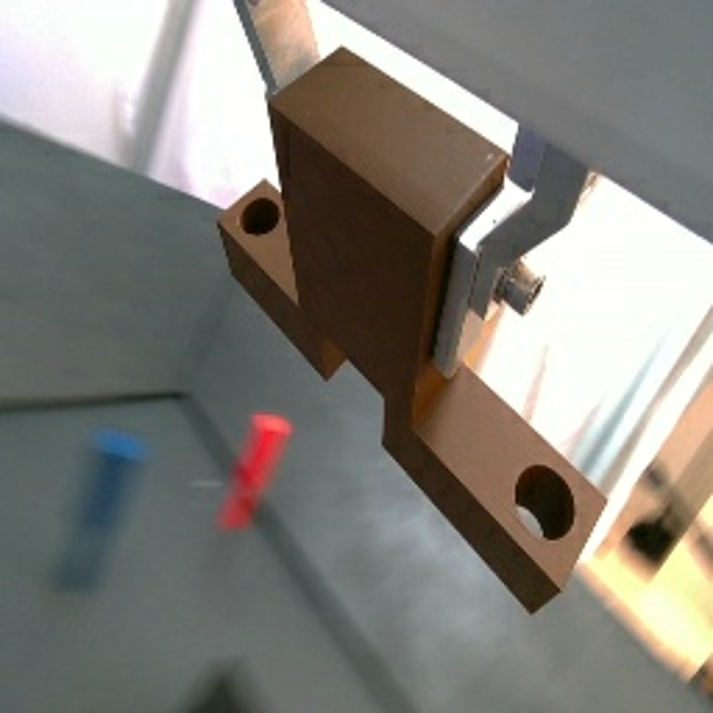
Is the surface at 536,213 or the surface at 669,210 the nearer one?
the surface at 669,210
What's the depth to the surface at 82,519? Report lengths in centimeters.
approx. 30.8 cm
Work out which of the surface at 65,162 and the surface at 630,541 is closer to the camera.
the surface at 65,162
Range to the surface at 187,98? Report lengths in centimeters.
approx. 90.3 cm
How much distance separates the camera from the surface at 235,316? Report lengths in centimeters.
approx. 61.0 cm
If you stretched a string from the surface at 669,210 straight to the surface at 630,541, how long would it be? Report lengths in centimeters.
approx. 138.1 cm
